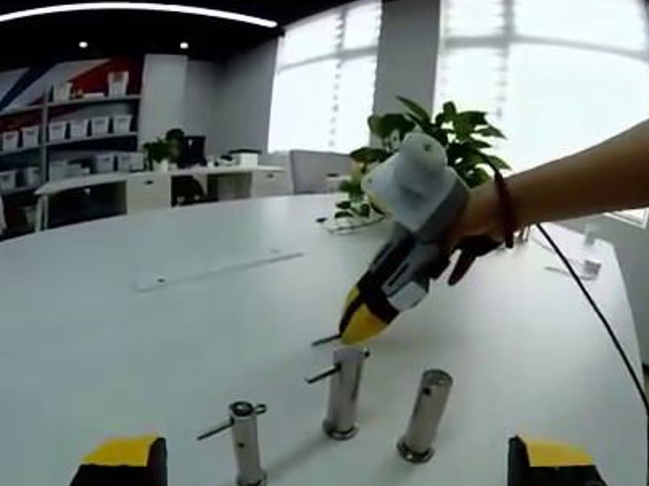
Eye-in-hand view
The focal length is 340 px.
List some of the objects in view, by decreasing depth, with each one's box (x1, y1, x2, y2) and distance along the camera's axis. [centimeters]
1. white storage bin: [95, 153, 116, 174]; 406.2 cm
2. white storage bin: [113, 114, 132, 134]; 401.3 cm
3. white storage bin: [108, 71, 129, 97]; 367.9 cm
4. white storage bin: [48, 161, 69, 182]; 352.5 cm
5. white storage bin: [69, 117, 89, 140]; 351.0 cm
6. green potted plant: [335, 97, 509, 225]; 74.6 cm
7. metal cylinder: [322, 348, 367, 441]; 21.7 cm
8. metal cylinder: [396, 370, 453, 463]; 20.0 cm

